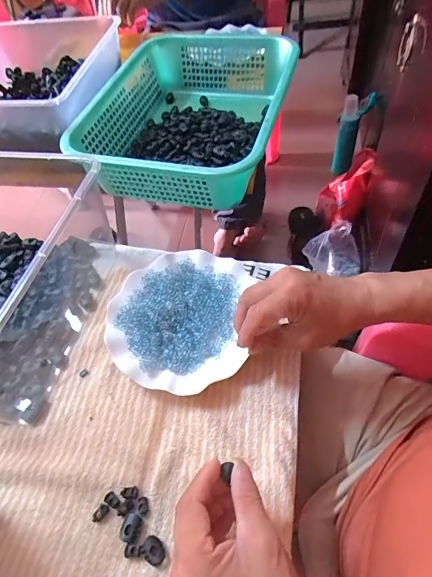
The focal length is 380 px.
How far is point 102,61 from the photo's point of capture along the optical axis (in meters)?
0.661

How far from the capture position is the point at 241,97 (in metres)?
0.732

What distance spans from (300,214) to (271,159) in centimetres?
43.6

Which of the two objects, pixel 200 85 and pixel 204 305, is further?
pixel 200 85

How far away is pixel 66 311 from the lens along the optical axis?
477mm

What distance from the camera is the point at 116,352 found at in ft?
1.369

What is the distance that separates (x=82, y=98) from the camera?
619 mm

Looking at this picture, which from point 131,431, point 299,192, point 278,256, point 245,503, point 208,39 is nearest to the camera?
point 245,503

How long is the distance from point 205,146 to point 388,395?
0.463 meters

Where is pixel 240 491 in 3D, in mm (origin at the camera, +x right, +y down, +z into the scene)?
(18, 153, 285)

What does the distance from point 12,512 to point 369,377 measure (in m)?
0.408

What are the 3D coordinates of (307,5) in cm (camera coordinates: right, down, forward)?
(51.6, -159.7, 212.3)

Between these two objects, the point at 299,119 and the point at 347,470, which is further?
the point at 299,119

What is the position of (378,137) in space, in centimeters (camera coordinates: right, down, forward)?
(53.3, -49.4, 123.3)

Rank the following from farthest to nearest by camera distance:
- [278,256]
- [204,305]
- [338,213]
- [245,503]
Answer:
[278,256], [338,213], [204,305], [245,503]

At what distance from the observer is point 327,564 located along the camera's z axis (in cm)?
36.0

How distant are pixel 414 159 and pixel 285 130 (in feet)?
2.161

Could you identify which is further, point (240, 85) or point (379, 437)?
point (240, 85)

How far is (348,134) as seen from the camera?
122.5 centimetres

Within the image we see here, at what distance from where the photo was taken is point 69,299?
0.484 m

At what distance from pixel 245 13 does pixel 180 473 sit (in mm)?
1377

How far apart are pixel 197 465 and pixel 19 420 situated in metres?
0.202

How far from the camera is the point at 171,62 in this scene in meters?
0.732
